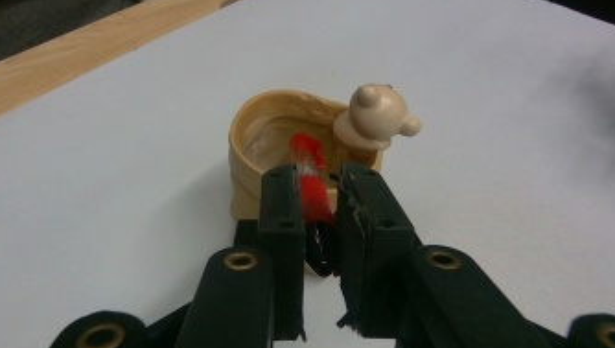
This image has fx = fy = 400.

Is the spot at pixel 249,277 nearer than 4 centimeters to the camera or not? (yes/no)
no
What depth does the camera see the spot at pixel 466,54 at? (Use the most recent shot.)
41.0 centimeters
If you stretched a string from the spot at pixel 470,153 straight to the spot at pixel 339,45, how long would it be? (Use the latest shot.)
16.3 centimeters
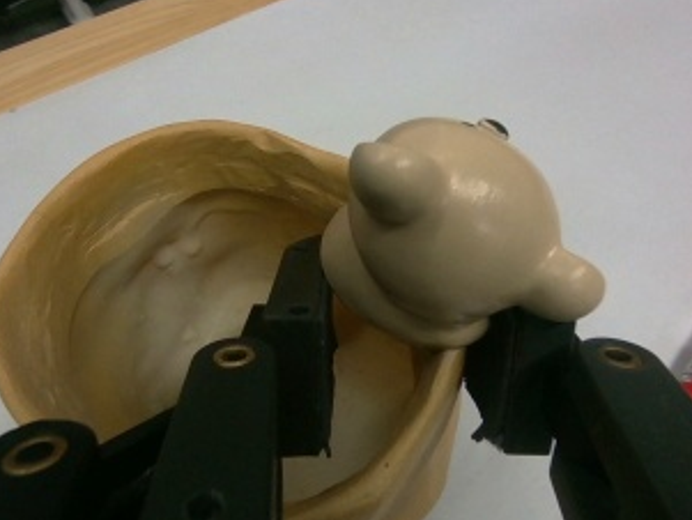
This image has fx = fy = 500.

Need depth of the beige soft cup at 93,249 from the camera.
9.5 centimeters
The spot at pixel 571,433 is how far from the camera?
6.8 centimeters
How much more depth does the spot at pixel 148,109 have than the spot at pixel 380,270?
17.5 centimeters
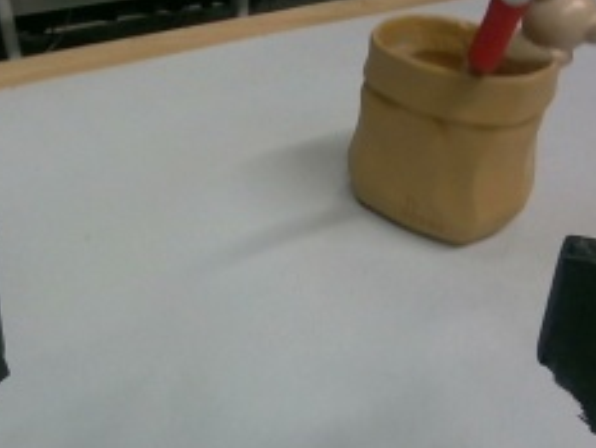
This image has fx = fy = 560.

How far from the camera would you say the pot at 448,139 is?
23.3 centimeters
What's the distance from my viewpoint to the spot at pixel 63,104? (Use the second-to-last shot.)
25.0 centimeters
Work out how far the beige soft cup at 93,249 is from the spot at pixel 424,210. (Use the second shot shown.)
6.5 centimeters
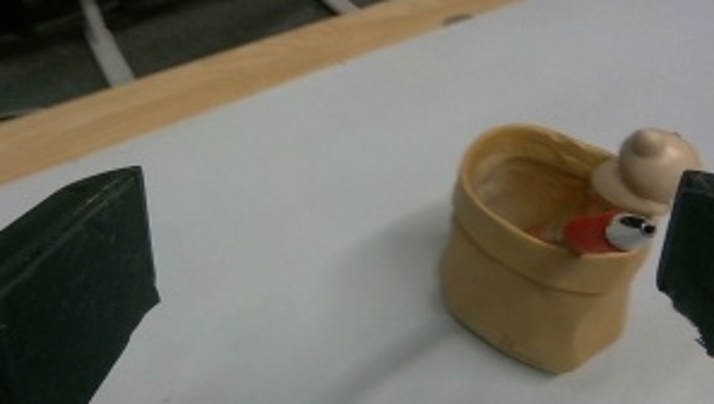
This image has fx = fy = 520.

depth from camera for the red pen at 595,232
16.9 centimeters
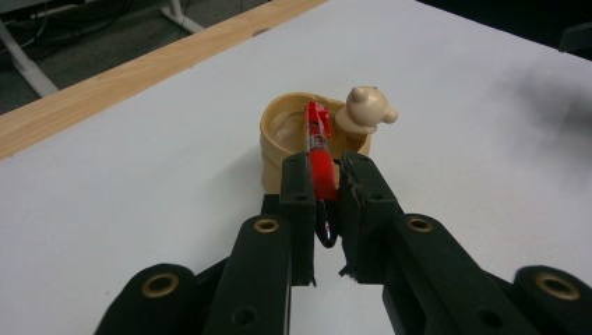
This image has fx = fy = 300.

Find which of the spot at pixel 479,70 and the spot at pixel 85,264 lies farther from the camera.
the spot at pixel 479,70
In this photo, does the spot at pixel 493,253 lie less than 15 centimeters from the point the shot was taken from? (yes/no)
no
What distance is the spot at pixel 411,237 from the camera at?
6.8 centimeters
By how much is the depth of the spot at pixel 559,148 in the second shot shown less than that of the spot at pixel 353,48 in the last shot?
20.8 centimeters
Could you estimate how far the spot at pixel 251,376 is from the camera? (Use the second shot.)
6.7 centimeters
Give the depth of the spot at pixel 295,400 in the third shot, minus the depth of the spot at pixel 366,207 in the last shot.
11.3 centimeters
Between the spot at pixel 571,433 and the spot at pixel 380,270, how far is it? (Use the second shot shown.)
3.4 centimeters
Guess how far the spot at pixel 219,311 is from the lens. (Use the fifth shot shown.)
5.0 centimeters
